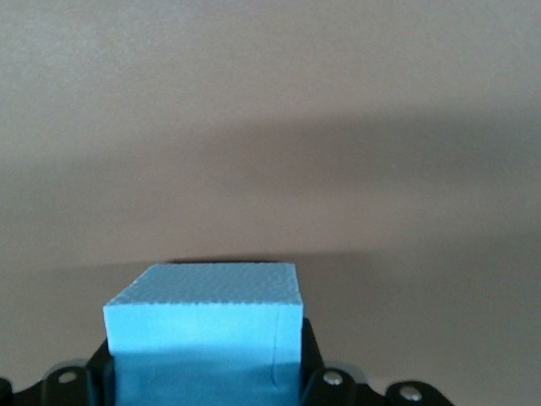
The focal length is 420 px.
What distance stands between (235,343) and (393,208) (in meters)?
0.09

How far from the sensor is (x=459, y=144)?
0.17m

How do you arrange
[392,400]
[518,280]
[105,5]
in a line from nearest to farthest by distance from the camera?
[392,400] → [105,5] → [518,280]

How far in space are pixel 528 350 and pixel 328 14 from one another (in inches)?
6.69

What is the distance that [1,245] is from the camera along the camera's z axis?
7.06 inches

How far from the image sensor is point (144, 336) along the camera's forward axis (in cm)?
12.3

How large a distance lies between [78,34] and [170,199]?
75mm

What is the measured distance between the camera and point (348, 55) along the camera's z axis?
160 millimetres

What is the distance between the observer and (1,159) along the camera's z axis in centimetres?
16.9

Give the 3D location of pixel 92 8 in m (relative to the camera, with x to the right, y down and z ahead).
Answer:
(-0.068, -0.075, 0.153)

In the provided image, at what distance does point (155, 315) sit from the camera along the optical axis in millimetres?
122

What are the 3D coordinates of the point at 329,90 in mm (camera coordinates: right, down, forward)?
(23, -44, 163)

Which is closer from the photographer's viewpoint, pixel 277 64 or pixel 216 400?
pixel 216 400

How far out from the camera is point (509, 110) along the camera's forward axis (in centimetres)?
16.6

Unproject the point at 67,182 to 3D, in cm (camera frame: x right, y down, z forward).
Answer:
(-8.6, -0.9, 17.2)

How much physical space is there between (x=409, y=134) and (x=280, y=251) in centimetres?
7.1

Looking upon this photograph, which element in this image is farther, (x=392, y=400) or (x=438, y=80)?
(x=438, y=80)

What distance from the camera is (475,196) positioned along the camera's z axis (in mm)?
176

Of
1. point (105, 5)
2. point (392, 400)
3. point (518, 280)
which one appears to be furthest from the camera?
point (518, 280)

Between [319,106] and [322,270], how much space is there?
0.228 ft

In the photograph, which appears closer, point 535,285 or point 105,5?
point 105,5

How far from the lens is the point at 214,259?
182mm

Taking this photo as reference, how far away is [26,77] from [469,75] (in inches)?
6.86
